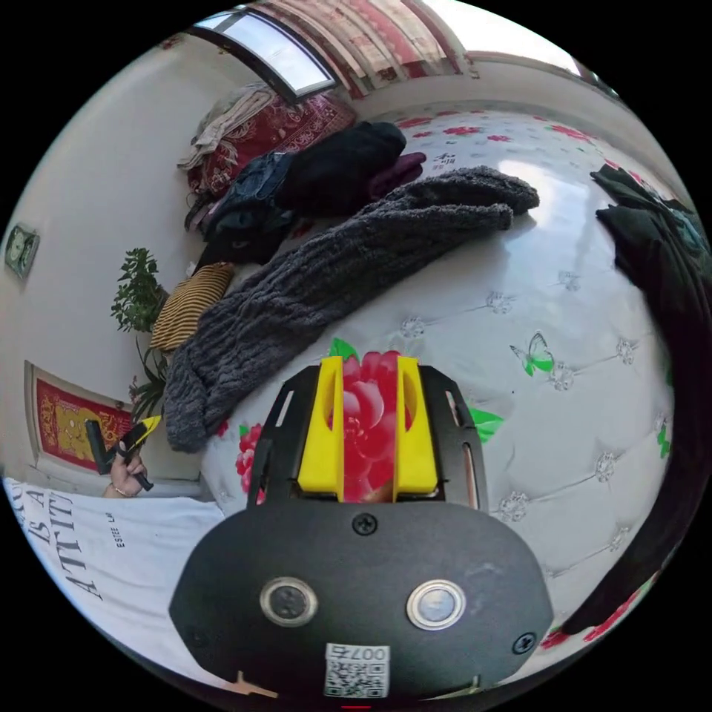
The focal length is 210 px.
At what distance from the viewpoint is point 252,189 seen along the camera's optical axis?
51.7 cm

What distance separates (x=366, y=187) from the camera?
1.462 feet

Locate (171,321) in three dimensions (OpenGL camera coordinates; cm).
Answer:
(-78.9, 17.8, -69.3)

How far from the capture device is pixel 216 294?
74.3cm

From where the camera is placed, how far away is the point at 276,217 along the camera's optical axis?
1.981 feet

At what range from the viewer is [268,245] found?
697 millimetres

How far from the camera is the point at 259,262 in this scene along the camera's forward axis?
0.741m

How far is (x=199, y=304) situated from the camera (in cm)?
69.4

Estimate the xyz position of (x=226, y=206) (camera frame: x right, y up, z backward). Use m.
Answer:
(-0.477, 0.587, -0.567)

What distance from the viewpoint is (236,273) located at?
0.811 metres

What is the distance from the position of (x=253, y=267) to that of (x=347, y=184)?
51.5 cm

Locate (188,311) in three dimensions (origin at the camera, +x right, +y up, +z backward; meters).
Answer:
(-0.679, 0.211, -0.684)

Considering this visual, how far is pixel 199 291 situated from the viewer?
2.338 ft
